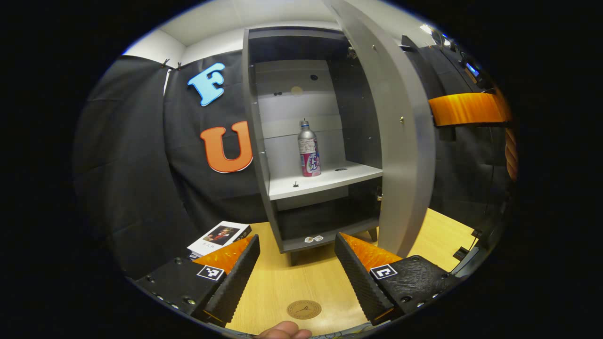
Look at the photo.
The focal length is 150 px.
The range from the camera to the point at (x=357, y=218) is 48 cm.
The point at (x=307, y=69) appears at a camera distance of 55 cm.
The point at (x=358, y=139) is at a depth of 51 cm.
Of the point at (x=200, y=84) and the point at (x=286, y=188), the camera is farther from the point at (x=200, y=84).
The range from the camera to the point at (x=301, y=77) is 55 cm.
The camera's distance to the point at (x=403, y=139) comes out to 29 cm.
